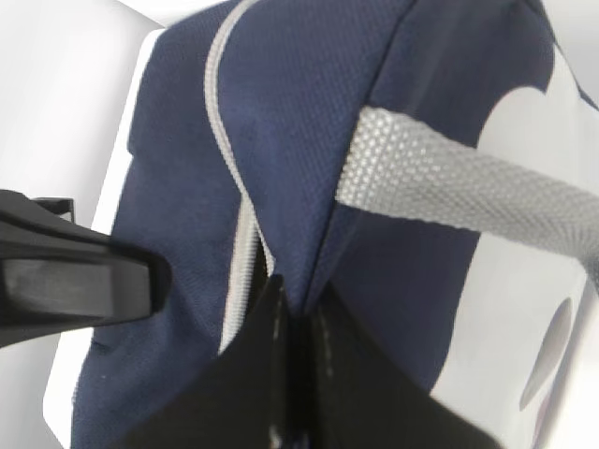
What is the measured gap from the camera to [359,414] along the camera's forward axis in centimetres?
6.2

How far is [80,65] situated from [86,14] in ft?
0.236

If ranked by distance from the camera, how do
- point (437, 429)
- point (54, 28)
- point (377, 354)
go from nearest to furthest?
point (437, 429), point (377, 354), point (54, 28)

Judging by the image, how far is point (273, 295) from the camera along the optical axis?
10.2cm

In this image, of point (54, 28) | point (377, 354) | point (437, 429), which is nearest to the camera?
point (437, 429)

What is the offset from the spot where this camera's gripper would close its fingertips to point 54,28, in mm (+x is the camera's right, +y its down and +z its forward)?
(-339, -272, 516)

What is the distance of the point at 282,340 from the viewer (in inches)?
3.36

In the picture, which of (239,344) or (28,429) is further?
(28,429)

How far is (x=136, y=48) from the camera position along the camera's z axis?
723 mm

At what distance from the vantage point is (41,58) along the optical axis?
0.636 m

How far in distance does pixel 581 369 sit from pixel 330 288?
0.231 m

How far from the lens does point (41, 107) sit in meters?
0.652

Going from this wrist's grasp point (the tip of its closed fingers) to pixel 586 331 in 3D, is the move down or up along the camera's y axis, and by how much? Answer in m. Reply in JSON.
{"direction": "down", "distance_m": 0.046}

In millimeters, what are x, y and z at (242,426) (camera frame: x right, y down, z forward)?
(-8, 28, 60)

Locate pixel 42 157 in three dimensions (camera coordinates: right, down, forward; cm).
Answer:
(-37.5, -7.2, 67.0)

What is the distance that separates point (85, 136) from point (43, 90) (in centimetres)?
8.5

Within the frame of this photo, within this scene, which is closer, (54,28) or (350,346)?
(350,346)

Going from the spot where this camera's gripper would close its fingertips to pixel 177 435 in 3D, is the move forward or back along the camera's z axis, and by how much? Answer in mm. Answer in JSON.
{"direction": "back", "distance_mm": 64}

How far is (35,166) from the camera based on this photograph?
66.6 centimetres

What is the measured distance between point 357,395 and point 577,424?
0.852ft

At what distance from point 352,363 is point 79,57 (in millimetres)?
719

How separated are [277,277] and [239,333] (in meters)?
0.023

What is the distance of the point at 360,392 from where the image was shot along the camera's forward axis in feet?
0.226

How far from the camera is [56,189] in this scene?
2.278ft

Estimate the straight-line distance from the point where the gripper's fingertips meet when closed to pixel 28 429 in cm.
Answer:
78.9

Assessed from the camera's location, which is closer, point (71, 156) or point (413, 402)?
point (413, 402)

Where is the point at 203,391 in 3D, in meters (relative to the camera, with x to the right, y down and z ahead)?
(-0.015, 0.028, 0.069)
